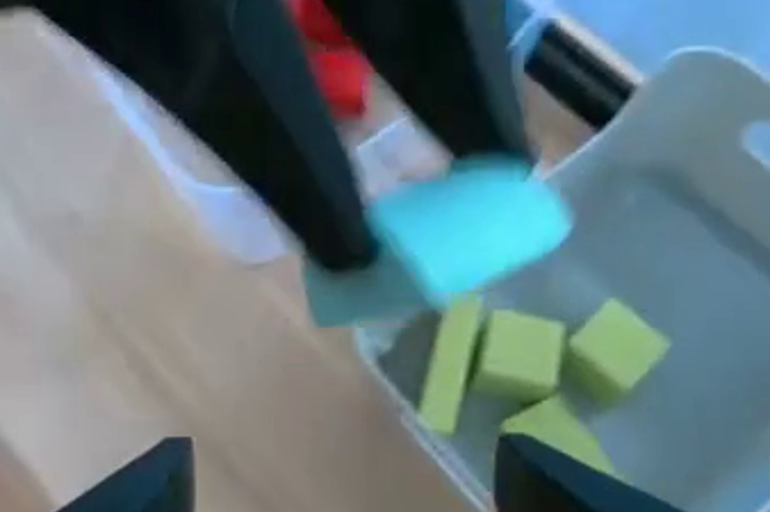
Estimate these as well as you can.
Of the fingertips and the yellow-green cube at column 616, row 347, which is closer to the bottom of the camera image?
The fingertips.

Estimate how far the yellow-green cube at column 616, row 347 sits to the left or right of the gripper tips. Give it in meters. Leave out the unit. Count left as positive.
-0.13

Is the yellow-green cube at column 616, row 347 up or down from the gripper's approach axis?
down

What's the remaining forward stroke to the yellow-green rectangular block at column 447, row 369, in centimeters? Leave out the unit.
18

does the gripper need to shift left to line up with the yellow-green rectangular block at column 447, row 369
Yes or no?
No.

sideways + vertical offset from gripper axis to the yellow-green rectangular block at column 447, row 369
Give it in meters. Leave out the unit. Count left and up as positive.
(-0.06, -0.06)

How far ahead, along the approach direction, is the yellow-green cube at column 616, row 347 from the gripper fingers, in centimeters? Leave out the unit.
19

